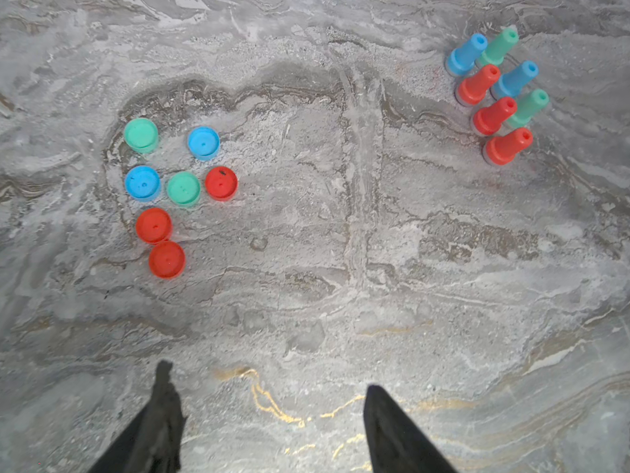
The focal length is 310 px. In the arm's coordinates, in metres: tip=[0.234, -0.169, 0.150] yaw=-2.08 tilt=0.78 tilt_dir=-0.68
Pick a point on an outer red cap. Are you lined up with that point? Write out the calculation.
Outer red cap: pixel (165, 255)
Spot straight below the gripper: (240, 360)
Error right in the picture ≈ -0.059 m
Error up in the picture ≈ 0.070 m
Picture right, in the arm's axes = (cos(yaw), sin(yaw)) = (cos(-2.08), sin(-2.08)) = (-0.487, -0.873)
Picture up, in the arm's axes = (-sin(yaw), cos(yaw)) = (0.873, -0.487)
Move = error right × picture right + error up × picture up = -0.059 × (-0.487, -0.873) + 0.070 × (0.873, -0.487) = (0.090, 0.017) m
New position = tip + move = (0.234, -0.169) + (0.090, 0.017) = (0.324, -0.152) m
Distance to move = √(0.090² + 0.017²) = 0.092 m
Lined up (within 0.02 m)? 0.092 ≥ 0.02, so no
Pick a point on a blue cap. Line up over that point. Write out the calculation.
Blue cap: pixel (144, 181)
Spot straight below the gripper: (240, 360)
Error right in the picture ≈ -0.080 m
Error up in the picture ≈ 0.126 m
Picture right, in the arm's axes = (cos(yaw), sin(yaw)) = (cos(-2.08), sin(-2.08)) = (-0.487, -0.873)
Picture up, in the arm's axes = (-sin(yaw), cos(yaw)) = (0.873, -0.487)
Move = error right × picture right + error up × picture up = -0.080 × (-0.487, -0.873) + 0.126 × (0.873, -0.487) = (0.149, 0.008) m
New position = tip + move = (0.234, -0.169) + (0.149, 0.008) = (0.383, -0.161) m
Distance to move = √(0.149² + 0.008²) = 0.149 m
Lined up before the move (within 0.02 m)? 0.149 ≥ 0.02, so no
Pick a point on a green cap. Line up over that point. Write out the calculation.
Green cap: pixel (491, 57)
Spot straight below the gripper: (240, 360)
Error right in the picture ≈ 0.244 m
Error up in the picture ≈ 0.265 m
Picture right, in the arm's axes = (cos(yaw), sin(yaw)) = (cos(-2.08), sin(-2.08)) = (-0.487, -0.873)
Picture up, in the arm's axes = (-sin(yaw), cos(yaw)) = (0.873, -0.487)
Move = error right × picture right + error up × picture up = 0.244 × (-0.487, -0.873) + 0.265 × (0.873, -0.487) = (0.113, -0.342) m
New position = tip + move = (0.234, -0.169) + (0.113, -0.342) = (0.347, -0.511) m
Distance to move = √(0.113² + (-0.342)²) = 0.360 m
Lined up before the move (within 0.02 m)? 0.360 ≥ 0.02, so no
